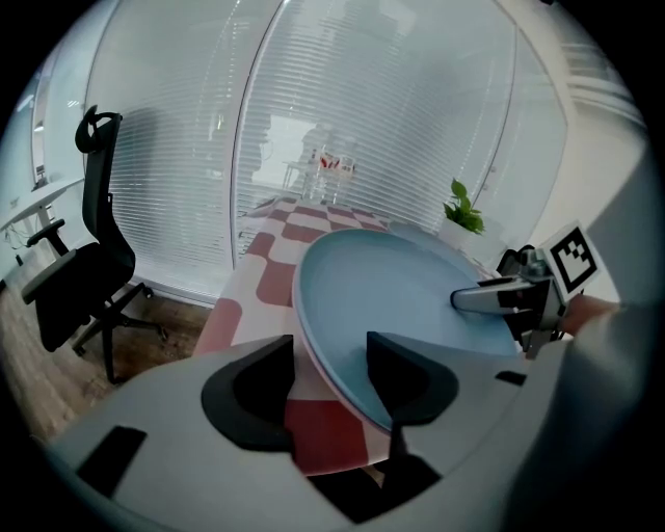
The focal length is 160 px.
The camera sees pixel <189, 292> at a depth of 74.8 cm.
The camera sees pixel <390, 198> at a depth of 59.1 cm.
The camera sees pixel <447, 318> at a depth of 14.0 cm.
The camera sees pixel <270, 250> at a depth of 19.8 cm.
